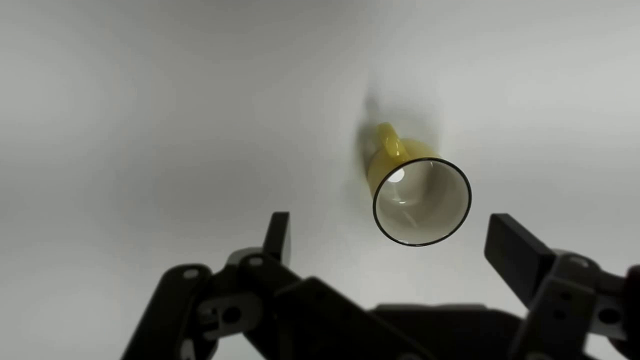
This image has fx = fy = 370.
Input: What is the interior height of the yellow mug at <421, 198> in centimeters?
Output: 8.9 centimeters
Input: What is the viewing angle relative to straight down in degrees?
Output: 23 deg
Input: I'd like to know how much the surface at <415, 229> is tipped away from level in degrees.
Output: 90 deg
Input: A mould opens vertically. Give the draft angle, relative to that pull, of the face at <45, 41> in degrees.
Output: 90 deg
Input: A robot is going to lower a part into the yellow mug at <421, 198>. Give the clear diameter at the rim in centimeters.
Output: 8.9 centimeters
